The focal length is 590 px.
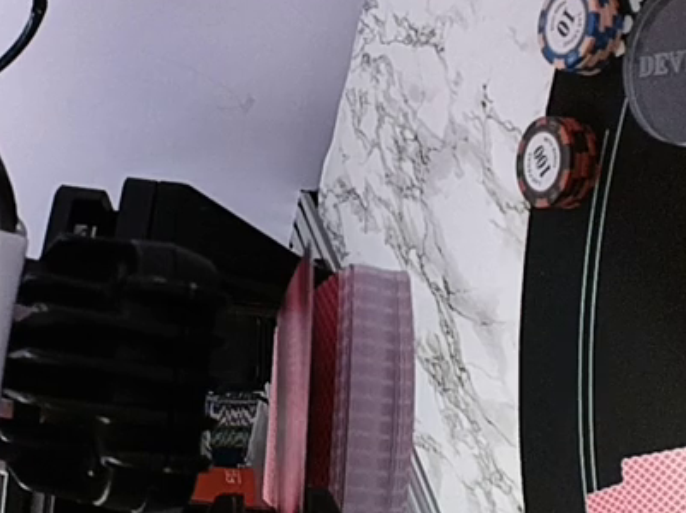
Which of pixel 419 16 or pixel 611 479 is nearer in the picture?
pixel 611 479

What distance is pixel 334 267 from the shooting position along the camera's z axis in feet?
1.874

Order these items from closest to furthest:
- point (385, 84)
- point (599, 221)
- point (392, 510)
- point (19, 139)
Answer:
point (392, 510), point (599, 221), point (385, 84), point (19, 139)

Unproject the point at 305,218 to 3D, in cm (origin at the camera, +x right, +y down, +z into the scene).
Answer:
(-4.3, -4.4, 67.8)

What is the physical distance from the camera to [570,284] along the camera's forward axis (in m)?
0.252

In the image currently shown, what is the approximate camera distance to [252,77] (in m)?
0.606

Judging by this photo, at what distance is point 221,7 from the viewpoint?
0.548m

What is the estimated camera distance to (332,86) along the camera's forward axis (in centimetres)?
63.4

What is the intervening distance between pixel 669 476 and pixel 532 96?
0.623 ft

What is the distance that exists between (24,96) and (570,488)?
606mm

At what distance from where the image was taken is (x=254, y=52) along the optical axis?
58.8cm

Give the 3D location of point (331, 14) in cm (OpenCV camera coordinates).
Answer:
(-0.8, -25.1, 57.9)

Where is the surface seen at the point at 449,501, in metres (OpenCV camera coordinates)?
(0.067, 0.149, 0.337)

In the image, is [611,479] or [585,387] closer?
[611,479]

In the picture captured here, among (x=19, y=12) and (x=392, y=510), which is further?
(x=19, y=12)

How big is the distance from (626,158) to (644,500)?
133mm

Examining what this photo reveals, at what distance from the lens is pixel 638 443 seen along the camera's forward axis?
0.667ft

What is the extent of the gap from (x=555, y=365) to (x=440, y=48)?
0.742 ft

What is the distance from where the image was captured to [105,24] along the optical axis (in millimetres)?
527

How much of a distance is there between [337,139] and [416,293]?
0.234 meters

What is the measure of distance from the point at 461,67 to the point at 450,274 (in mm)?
128

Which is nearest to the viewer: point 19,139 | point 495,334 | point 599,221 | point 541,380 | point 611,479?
point 611,479

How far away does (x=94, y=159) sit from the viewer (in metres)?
0.621
